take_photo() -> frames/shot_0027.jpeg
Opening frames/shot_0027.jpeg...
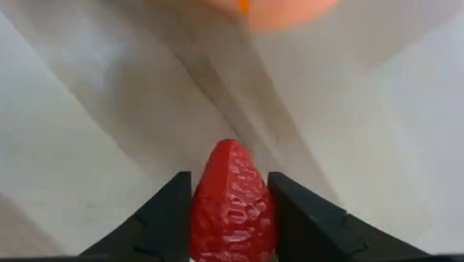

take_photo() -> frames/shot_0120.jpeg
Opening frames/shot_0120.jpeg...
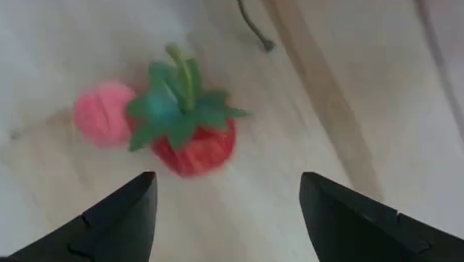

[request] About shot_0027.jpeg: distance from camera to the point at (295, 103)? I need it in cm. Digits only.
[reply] 12.7
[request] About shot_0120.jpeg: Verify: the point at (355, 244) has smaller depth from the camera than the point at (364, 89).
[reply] yes
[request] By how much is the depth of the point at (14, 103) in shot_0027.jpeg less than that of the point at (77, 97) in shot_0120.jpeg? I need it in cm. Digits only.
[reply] 2.8
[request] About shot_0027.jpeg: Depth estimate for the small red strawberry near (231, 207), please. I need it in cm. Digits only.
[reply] 8.9
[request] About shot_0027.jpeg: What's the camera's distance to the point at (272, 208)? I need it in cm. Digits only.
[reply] 9.6
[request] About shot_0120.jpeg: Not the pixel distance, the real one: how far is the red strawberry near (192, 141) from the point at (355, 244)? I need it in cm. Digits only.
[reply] 5.6
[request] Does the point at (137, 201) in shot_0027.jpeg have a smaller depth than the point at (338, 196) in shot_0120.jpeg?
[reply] no
